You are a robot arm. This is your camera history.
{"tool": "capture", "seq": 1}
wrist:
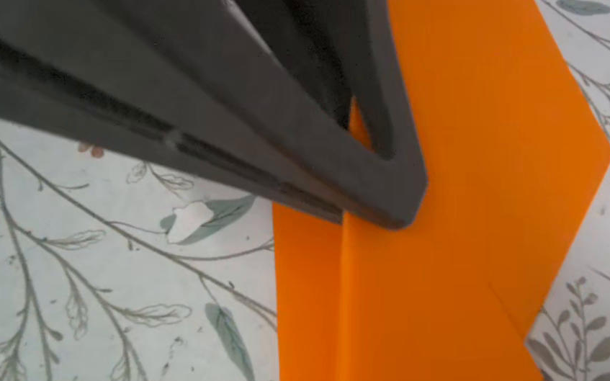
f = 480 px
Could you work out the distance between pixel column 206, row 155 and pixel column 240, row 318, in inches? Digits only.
2.8
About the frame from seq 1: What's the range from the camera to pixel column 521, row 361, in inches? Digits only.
5.1
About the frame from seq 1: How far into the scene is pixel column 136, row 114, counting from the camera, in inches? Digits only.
3.0
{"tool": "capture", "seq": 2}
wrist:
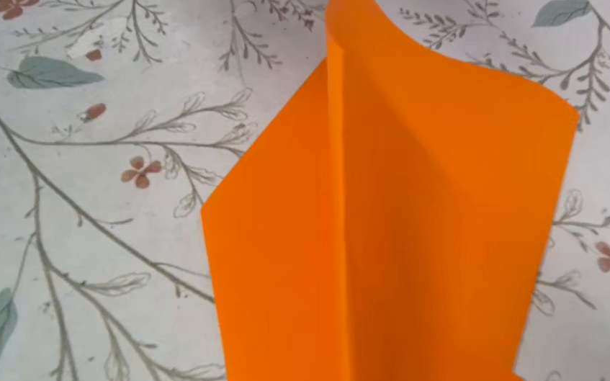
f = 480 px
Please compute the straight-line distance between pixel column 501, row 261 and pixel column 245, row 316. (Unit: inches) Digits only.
2.9
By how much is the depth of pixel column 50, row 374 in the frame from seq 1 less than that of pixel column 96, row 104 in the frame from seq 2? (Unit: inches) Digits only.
1.8
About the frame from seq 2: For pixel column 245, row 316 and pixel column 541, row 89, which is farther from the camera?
pixel column 541, row 89
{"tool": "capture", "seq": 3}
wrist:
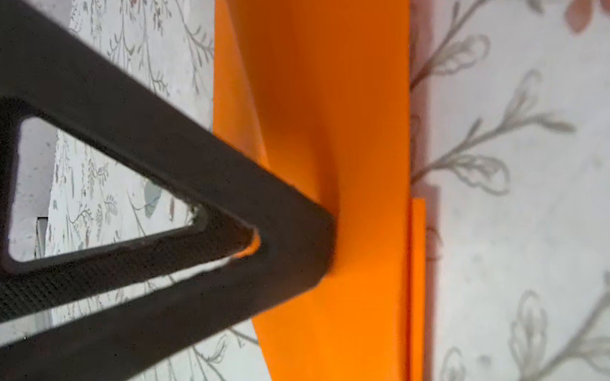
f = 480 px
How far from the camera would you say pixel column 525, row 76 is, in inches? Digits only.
2.8
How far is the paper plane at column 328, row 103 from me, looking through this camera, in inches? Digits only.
4.1
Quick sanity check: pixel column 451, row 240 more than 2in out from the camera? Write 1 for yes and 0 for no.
1
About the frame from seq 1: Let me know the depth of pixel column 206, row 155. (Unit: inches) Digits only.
3.3
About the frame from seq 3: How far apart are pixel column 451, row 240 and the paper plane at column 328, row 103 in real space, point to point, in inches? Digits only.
1.5
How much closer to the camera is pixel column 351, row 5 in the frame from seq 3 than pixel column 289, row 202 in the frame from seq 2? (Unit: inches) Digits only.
2.0
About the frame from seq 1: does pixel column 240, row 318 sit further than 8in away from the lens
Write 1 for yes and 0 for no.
0
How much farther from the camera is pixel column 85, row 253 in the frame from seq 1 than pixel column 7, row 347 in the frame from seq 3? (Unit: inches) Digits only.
3.3
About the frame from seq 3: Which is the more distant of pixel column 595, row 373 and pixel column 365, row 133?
pixel column 365, row 133
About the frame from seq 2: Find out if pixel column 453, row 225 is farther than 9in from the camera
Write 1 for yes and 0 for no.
0
